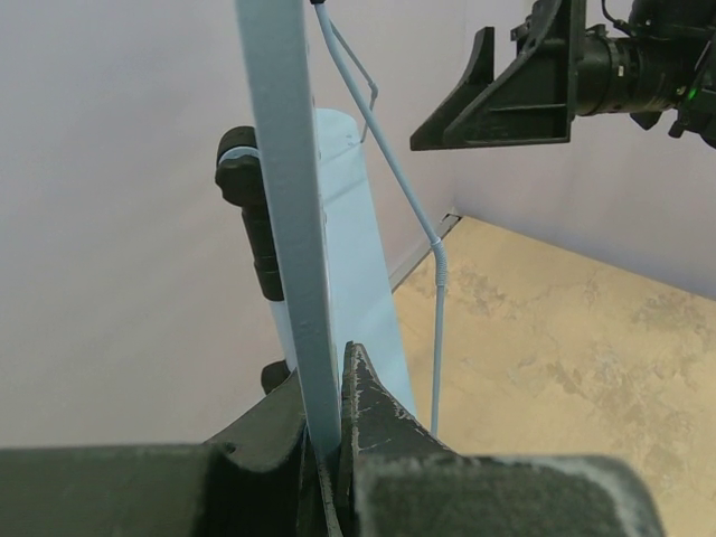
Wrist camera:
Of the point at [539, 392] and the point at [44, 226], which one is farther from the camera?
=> point at [539, 392]
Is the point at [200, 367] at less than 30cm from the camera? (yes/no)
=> No.
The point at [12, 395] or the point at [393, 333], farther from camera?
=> point at [12, 395]
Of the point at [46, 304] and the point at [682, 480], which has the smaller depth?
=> point at [46, 304]
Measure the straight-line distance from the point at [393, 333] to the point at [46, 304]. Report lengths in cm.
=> 33.1
